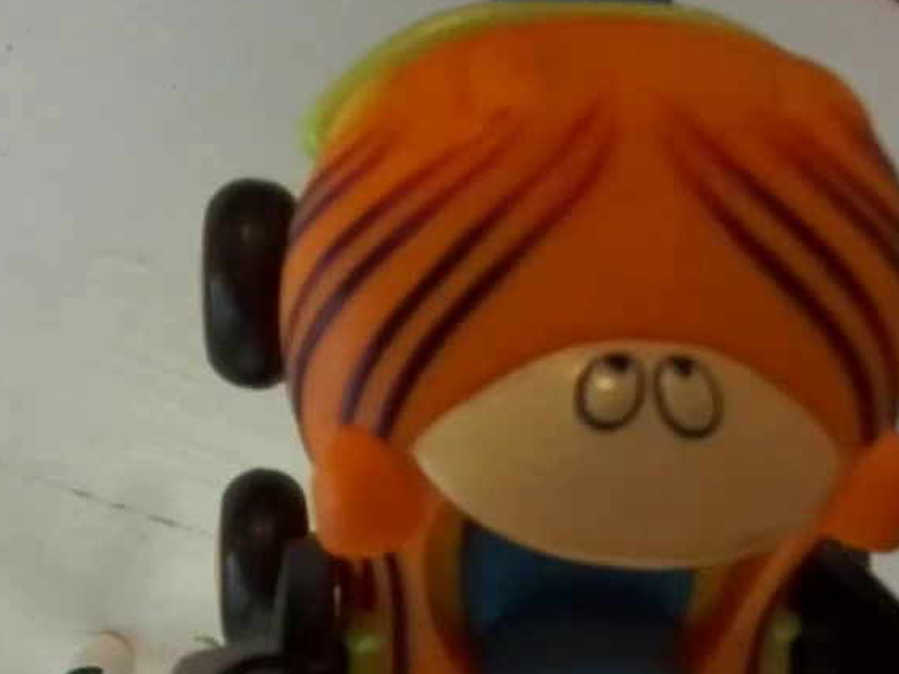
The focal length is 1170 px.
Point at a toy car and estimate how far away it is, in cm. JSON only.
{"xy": [572, 299], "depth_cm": 11.9}
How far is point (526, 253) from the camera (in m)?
0.12
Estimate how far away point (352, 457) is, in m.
0.13
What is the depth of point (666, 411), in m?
0.12
